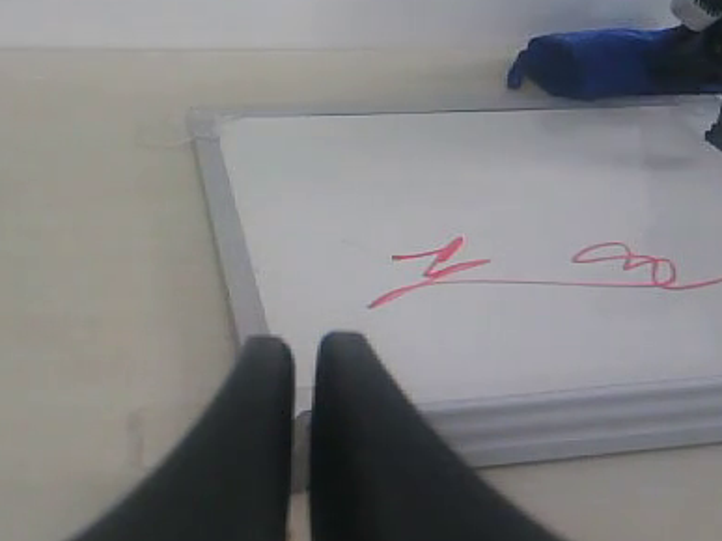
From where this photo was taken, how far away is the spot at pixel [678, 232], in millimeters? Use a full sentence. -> From the viewpoint of this photo, the spot at pixel [678, 232] is 517 millimeters away.
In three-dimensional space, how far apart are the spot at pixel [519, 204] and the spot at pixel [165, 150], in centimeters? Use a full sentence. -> As the crow flies, the spot at pixel [519, 204] to the spot at pixel [165, 150] is 21.4 centimeters.
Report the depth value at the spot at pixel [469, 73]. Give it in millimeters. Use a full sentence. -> The spot at pixel [469, 73] sits 694 millimeters from the camera.
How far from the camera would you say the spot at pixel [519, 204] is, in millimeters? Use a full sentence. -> In camera coordinates, the spot at pixel [519, 204] has a depth of 526 millimeters.
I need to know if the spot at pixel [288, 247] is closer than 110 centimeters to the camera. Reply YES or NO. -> YES.
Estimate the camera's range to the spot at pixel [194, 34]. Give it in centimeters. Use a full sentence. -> In this image, the depth of the spot at pixel [194, 34] is roughly 67.8 centimeters.
